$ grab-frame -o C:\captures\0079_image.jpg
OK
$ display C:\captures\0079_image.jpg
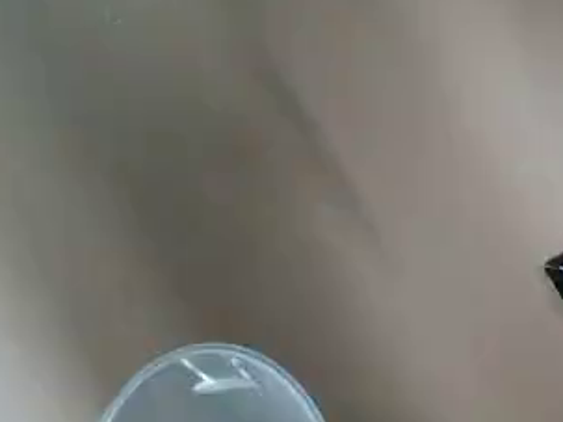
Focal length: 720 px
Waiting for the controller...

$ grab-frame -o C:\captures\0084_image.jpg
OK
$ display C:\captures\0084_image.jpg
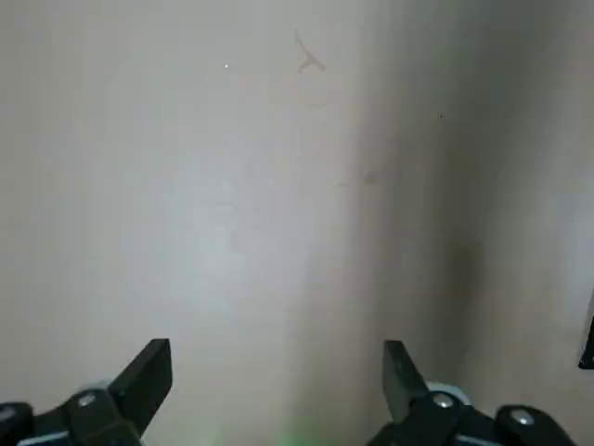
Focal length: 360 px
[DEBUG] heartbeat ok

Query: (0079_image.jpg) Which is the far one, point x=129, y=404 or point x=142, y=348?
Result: point x=142, y=348
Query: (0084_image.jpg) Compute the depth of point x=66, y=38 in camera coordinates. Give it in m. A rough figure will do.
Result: about 0.53 meters
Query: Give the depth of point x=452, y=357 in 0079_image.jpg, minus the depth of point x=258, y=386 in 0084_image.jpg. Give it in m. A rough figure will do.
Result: -0.17 meters
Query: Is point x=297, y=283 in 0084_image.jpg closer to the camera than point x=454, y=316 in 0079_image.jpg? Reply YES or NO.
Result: NO
